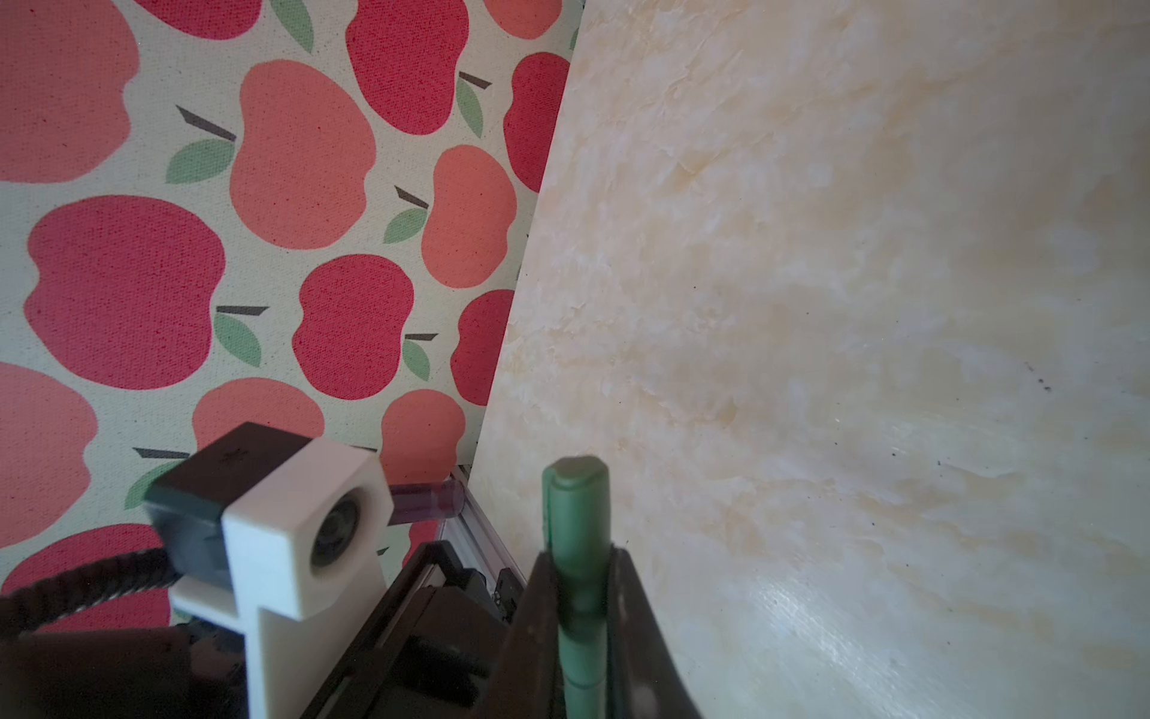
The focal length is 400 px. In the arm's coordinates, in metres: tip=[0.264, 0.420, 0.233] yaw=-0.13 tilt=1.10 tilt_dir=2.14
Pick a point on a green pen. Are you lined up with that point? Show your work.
Green pen: pixel (577, 480)
Going straight down, the gripper lands at: (878, 507)
Gap right in the image ~ 0.018 m, ignoring height (the point only appears left of the landing spot because of the viewpoint)
Gap up in the image ~ 0.019 m
Image right, in the arm's axes = (cos(yaw), sin(yaw)) = (cos(-0.13), sin(-0.13)) = (0.992, -0.130)
Image up, in the arm's axes = (-sin(yaw), cos(yaw)) = (0.130, 0.992)
Move = gap right * image right + gap up * image up = 0.018 * (0.992, -0.130) + 0.019 * (0.130, 0.992) = (0.020, 0.017) m
Target = tip + move = (0.264, 0.420) + (0.020, 0.017) = (0.284, 0.437) m
Length of the move = sqrt(0.020**2 + 0.017**2) = 0.026 m
Lined up (within 0.02 m)? 0.026 >= 0.02, so no
